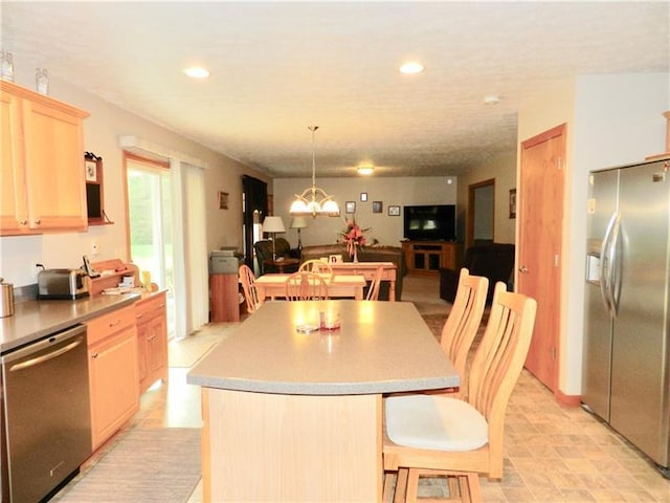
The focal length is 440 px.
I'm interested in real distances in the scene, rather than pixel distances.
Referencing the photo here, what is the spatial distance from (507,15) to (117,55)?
222cm

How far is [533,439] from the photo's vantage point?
9.16 feet

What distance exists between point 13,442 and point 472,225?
28.6 feet

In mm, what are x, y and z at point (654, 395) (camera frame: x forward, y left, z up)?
(2457, -1798, -809)

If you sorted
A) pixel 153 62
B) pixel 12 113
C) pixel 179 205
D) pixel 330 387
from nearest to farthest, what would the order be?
pixel 330 387 → pixel 12 113 → pixel 153 62 → pixel 179 205

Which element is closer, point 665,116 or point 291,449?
point 291,449

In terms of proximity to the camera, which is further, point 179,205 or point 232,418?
point 179,205

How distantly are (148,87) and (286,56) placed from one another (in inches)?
50.2

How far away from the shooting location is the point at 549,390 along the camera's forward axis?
11.7 ft

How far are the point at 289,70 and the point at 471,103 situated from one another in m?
1.75

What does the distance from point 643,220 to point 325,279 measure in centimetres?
269

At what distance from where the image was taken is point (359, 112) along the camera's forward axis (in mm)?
4145

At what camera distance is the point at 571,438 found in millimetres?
2805

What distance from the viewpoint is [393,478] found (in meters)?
2.36

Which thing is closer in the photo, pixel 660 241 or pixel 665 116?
pixel 660 241

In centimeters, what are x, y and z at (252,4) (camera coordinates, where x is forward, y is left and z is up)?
(204, 38, 115)

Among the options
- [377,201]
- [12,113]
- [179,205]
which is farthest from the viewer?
[377,201]

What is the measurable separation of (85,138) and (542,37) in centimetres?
322

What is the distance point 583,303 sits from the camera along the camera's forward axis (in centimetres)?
323

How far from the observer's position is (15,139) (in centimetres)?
233

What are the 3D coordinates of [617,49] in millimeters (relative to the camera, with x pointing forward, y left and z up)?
(2623, -1693, 1210)

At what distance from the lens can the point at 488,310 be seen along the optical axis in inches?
263

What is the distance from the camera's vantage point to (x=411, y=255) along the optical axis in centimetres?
1062
